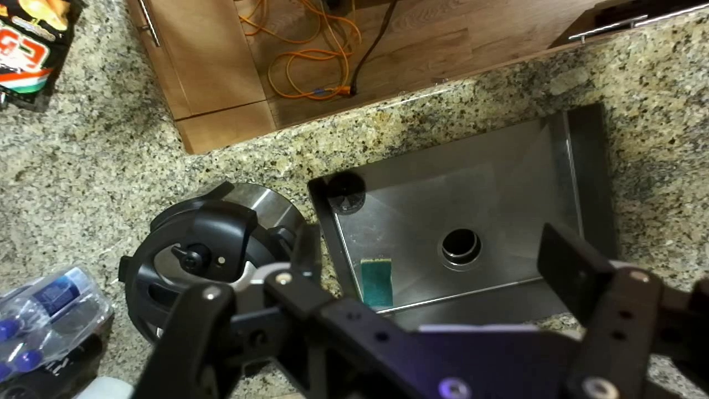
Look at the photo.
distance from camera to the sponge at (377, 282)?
936 mm.
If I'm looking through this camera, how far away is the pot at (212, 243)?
495 mm.
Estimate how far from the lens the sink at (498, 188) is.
859 mm.
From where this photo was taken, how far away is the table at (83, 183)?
748 mm.
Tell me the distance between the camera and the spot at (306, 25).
1419 mm.
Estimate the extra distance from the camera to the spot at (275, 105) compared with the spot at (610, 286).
1390 mm.
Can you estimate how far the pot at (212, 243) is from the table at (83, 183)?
423 mm.
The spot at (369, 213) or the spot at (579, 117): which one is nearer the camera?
The spot at (579, 117).
